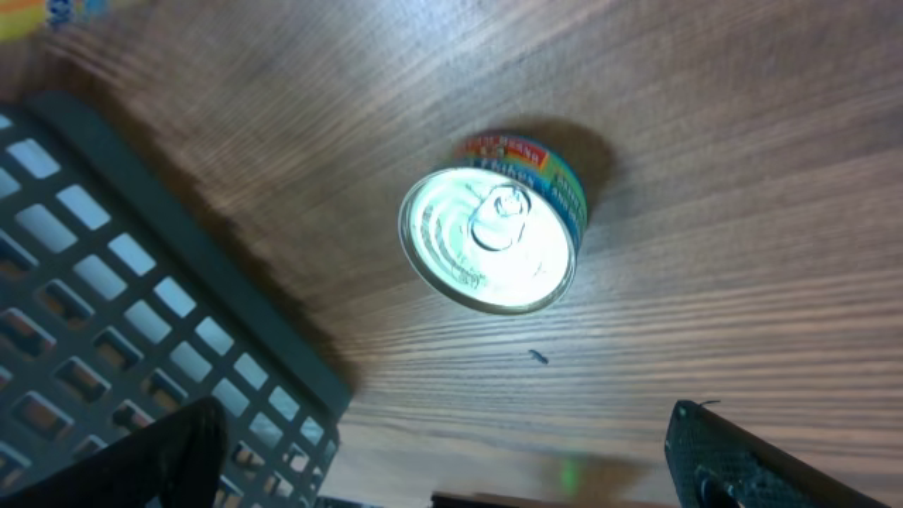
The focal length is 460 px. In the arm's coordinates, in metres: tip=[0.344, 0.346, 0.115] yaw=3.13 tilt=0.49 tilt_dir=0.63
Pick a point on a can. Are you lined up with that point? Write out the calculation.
Can: at (494, 210)
Spot straight below the gripper: (556, 186)
Offset right in the picture ≈ -0.020 m
Offset up in the picture ≈ -0.012 m
Picture right, in the arm's axes = (cos(yaw), sin(yaw)) = (cos(3.13), sin(3.13)) = (-1.000, 0.012)
Picture up, in the arm's axes = (-sin(yaw), cos(yaw)) = (-0.012, -1.000)
Move = offset right * picture right + offset up * picture up = -0.020 * (-1.000, 0.012) + (-0.012) * (-0.012, -1.000) = (0.020, 0.012) m
Goal = tip + move = (0.344, 0.346) + (0.020, 0.012) = (0.364, 0.358) m
Distance to move = sqrt(0.020^2 + 0.012^2) = 0.023 m
Lined up (within 0.02 m)? 0.023 >= 0.02, so no
